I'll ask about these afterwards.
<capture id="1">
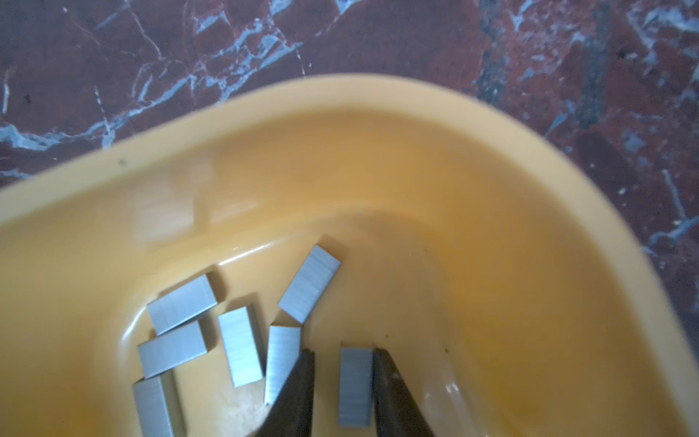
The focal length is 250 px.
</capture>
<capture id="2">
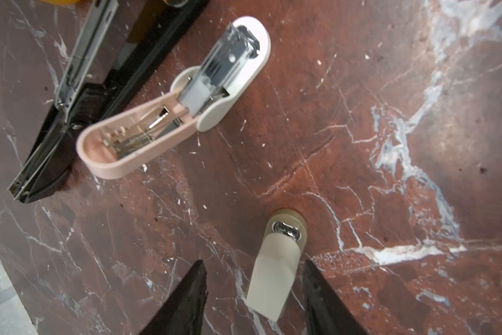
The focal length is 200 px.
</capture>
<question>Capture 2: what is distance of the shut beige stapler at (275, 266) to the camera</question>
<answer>Around 10.3 cm</answer>
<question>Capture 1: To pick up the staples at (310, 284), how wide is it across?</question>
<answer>Around 1.2 cm</answer>
